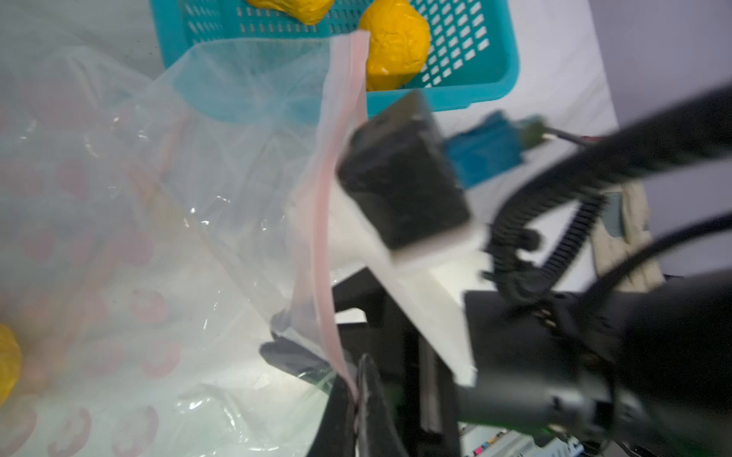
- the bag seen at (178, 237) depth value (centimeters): 22.2
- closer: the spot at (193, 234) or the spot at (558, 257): spot at (558, 257)
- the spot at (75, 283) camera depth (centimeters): 19.8
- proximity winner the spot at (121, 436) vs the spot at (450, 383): spot at (450, 383)
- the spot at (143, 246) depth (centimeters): 21.3
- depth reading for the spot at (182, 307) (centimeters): 21.9
